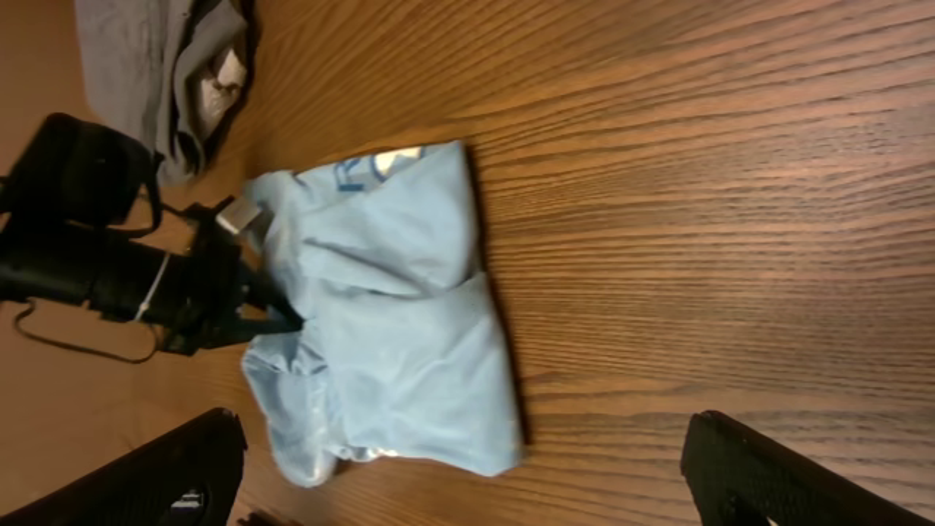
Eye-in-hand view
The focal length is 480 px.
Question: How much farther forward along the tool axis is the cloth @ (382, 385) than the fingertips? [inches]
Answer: About 7.5 in.

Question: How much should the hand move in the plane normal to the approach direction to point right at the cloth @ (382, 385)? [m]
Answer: Left: 0.057 m; down: 0.142 m.

